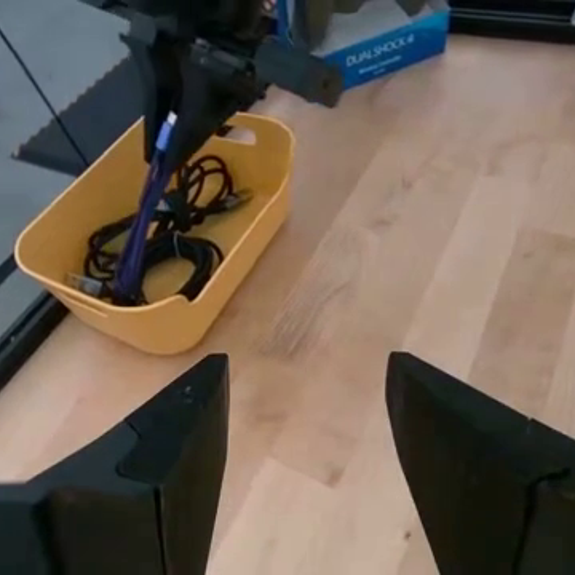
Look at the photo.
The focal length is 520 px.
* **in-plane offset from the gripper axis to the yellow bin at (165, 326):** 7.3 cm to the left, then 8.2 cm down
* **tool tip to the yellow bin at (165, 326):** 24.2 cm
